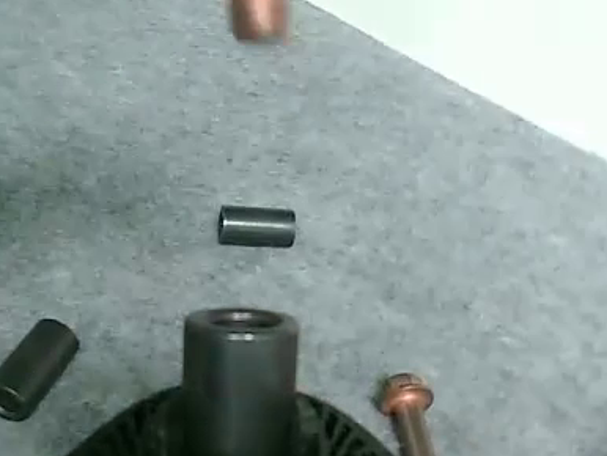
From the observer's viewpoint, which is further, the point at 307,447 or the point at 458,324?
the point at 458,324

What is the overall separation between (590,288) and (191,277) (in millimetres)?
198

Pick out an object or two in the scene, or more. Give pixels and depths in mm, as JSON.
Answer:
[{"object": "loose sleeves", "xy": [255, 227], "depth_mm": 318}, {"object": "sleeve", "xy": [239, 349], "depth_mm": 112}]

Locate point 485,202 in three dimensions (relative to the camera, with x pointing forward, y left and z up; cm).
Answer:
(40.2, -10.1, 1.4)

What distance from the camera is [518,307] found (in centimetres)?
33.0

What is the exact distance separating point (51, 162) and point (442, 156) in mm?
225

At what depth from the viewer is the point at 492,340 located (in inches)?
12.12

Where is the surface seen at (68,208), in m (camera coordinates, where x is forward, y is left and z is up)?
(0.319, 0.106, 0.009)

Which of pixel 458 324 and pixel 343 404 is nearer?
pixel 343 404

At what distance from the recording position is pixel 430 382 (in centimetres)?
27.9

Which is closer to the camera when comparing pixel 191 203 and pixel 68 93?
pixel 191 203

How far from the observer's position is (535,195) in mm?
418

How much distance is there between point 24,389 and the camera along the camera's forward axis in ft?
0.727

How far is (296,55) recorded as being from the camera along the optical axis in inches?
20.09

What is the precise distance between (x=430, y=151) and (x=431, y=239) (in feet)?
0.304

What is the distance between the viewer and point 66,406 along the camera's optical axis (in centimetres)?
23.3

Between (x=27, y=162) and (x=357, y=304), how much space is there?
0.568 feet

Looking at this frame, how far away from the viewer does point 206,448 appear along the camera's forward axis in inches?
4.44
